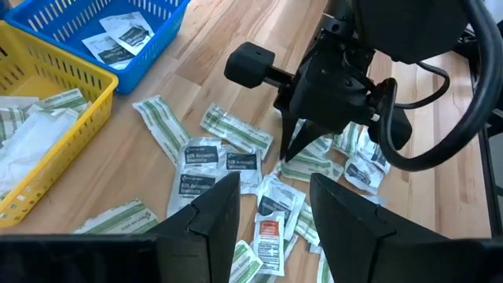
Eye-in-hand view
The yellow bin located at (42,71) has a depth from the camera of 9.9 in.
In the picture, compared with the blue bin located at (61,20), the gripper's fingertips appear lower.
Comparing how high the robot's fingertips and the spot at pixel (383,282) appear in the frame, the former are higher.
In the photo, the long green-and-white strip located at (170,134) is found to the left of the gripper.
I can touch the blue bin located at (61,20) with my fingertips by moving 8.5 in to the left, 3.4 in up and 7.8 in forward.
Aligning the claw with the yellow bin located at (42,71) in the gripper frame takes 8.7 in to the left and 1.5 in up.
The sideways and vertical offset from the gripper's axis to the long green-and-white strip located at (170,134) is 4.0 in to the left and 1.2 in down.
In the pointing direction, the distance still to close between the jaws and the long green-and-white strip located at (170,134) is 6.6 in.
